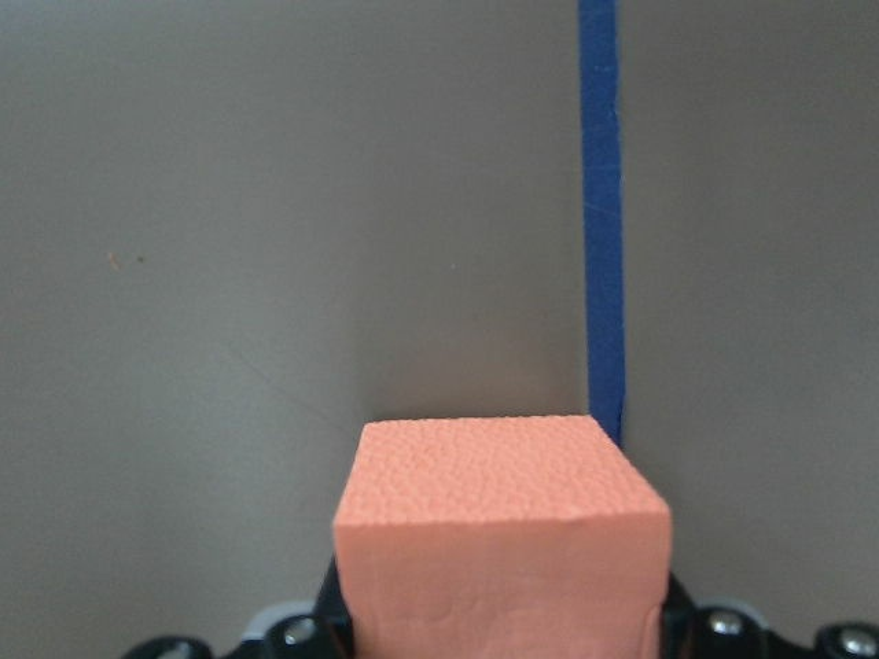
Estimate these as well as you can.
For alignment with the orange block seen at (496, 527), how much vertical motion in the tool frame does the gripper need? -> up by 2.8 centimeters
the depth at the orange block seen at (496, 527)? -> approx. 11.3 centimeters
